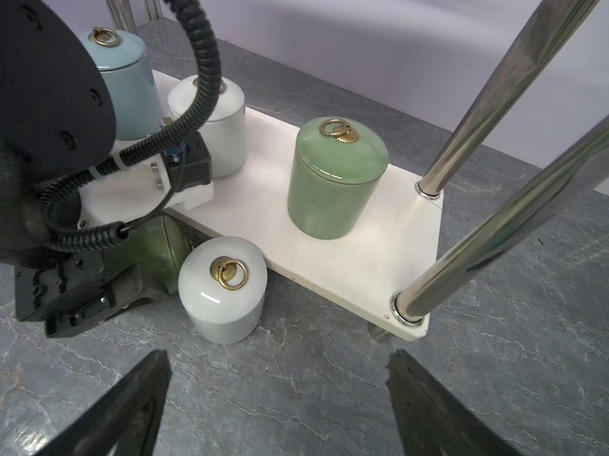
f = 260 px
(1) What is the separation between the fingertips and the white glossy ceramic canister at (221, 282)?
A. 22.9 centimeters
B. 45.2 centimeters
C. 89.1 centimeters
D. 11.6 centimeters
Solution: D
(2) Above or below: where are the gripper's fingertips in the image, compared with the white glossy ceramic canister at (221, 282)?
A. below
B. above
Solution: A
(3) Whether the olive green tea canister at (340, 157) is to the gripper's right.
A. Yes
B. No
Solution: A
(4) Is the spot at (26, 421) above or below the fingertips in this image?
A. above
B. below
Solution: B
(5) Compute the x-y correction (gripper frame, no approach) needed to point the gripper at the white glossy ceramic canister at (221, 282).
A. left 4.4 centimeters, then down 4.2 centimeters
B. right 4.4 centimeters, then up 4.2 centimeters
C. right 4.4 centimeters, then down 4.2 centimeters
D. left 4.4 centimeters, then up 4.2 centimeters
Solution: A
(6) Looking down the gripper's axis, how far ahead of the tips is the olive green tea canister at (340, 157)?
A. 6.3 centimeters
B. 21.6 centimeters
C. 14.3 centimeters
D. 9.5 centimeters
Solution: C
